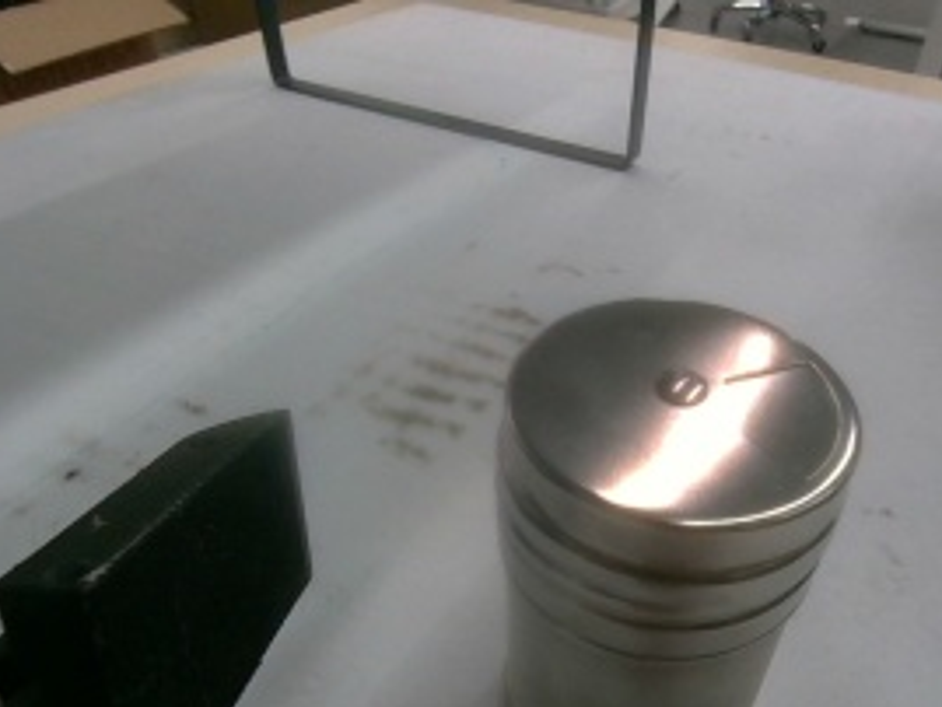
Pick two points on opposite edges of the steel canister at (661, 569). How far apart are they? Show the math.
True span ≈ 3.5 cm
Edge pixels: (500, 511), (790, 616)
Span in pixels = √((790 - 500)² + (616 - 511)²) = 308 px
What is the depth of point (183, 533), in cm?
7.1
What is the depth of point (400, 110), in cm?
36.3
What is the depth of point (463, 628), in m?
0.152
